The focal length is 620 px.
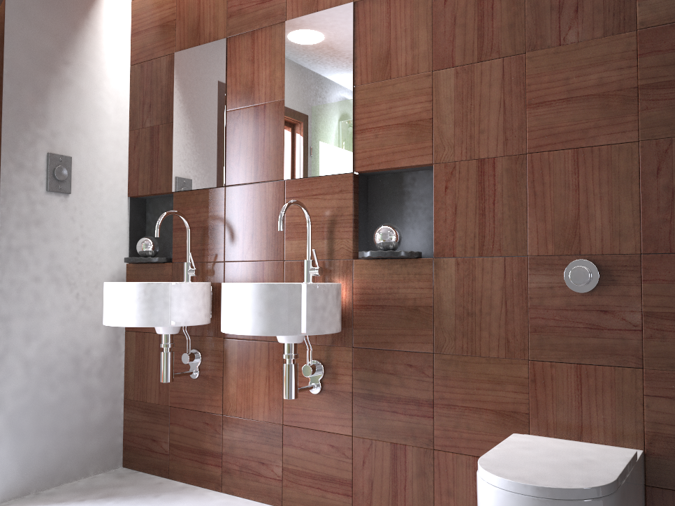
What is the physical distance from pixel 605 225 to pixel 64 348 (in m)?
2.19

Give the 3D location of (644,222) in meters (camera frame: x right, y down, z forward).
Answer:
(0.85, -0.08, 1.72)

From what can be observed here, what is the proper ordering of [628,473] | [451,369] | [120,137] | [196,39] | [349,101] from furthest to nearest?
1. [120,137]
2. [196,39]
3. [349,101]
4. [451,369]
5. [628,473]

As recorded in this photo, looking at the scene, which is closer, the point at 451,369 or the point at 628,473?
the point at 628,473

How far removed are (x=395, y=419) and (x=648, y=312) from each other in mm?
881

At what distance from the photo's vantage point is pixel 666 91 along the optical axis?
1704mm

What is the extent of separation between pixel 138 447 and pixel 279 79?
69.4 inches

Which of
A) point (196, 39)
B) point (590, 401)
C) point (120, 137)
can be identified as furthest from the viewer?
point (120, 137)

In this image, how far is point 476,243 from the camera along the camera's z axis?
1.99 m

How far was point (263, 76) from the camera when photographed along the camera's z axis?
252 centimetres

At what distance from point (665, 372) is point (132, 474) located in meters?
2.23

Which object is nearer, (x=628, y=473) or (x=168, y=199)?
(x=628, y=473)

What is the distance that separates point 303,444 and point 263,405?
235mm

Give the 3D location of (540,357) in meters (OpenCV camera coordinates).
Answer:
(0.61, 0.32, 1.87)

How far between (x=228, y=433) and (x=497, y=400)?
116 cm

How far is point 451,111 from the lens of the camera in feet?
6.76

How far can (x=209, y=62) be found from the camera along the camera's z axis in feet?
8.80

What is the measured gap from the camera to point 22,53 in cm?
253

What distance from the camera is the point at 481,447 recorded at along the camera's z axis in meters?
1.96

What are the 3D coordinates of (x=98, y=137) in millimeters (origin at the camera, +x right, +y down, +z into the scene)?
(-1090, -528, 2823)

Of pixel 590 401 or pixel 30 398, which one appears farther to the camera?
pixel 30 398

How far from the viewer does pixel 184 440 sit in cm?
268

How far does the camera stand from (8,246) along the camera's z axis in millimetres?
2468
